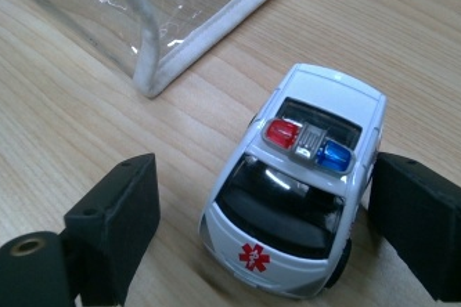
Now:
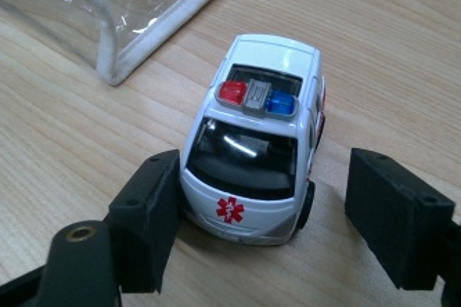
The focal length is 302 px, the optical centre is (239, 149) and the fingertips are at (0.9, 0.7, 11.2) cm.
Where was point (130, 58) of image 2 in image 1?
[169, 69]
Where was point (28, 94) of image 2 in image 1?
[59, 100]
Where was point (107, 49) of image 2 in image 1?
[147, 59]
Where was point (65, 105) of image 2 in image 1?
[98, 116]
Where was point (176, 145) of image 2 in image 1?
[214, 171]
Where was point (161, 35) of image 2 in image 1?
[202, 45]
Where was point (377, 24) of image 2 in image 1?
[434, 51]
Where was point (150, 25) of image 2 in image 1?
[191, 34]
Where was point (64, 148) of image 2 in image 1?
[95, 165]
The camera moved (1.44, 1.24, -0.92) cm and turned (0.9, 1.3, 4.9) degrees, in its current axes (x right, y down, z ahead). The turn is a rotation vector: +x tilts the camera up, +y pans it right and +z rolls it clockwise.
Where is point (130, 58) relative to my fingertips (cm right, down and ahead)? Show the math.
Match in image 1: (169, 69)
Lens distortion: small
Without the rotation = (169, 69) rotated by (-0.9, -1.3, -4.9) degrees = (156, 80)
Parallax in x = 156 − 130 = 26 px
Pixels from centre = 156 − 239 = -83 px
Depth = (focal length × move right − pixels from centre × move ahead) / parallax = (302 × 1.44 − (-83) × (-0.92)) / 26 = (434.88 − 76.36) / 26 = 358.52 / 26 = 13.8 cm
Right of the camera = (x − centre x) × depth / focal length = (130 − 239) × 13.8 / 302 = -5.0 cm
Down from the camera = (y − centre y) × depth / focal length = (58 − 149) × 13.8 / 302 = -4.2 cm
Offset = (right, down, depth) − fingertips = (-5.0, -4.2, 13.8) − (0.9, 0.7, 11.2) = (-5.9, -4.9, 2.6) cm
Between the fingers? no
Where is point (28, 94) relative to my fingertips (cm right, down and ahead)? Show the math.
Match in image 1: (59, 100)
Lens distortion: small
Without the rotation = (59, 100) rotated by (-0.9, -1.3, -4.9) degrees = (47, 120)
Parallax in y = 120 − 94 = 26 px
Pixels from centre = 120 − 149 = -29 px
Depth = (focal length × move down − pixels from centre × move ahead) / parallax = (302 × 1.24 − (-29) × (-0.92)) / 26 = (374.48 − 26.68) / 26 = 347.8 / 26 = 13.4 cm
Right of the camera = (x − centre x) × depth / focal length = (28 − 239) × 13.4 / 302 = -9.4 cm
Down from the camera = (y − centre y) × depth / focal length = (94 − 149) × 13.4 / 302 = -2.4 cm
Offset = (right, down, depth) − fingertips = (-9.4, -2.4, 13.4) − (0.9, 0.7, 11.2) = (-10.3, -3.1, 2.2) cm
Between the fingers? no
